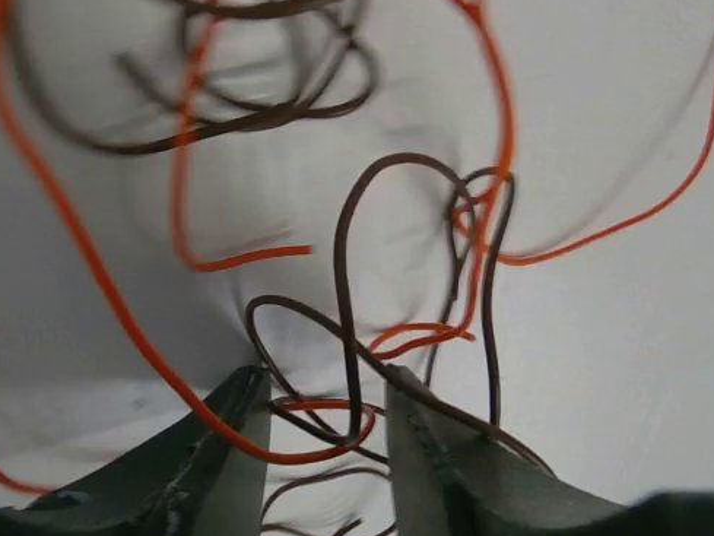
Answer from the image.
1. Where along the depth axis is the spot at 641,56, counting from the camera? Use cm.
16 cm.
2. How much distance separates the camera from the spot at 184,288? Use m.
0.13 m.
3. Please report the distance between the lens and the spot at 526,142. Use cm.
16 cm.
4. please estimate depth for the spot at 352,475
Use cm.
20 cm.
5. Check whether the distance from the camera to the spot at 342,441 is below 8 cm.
No.
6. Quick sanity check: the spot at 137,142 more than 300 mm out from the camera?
No.
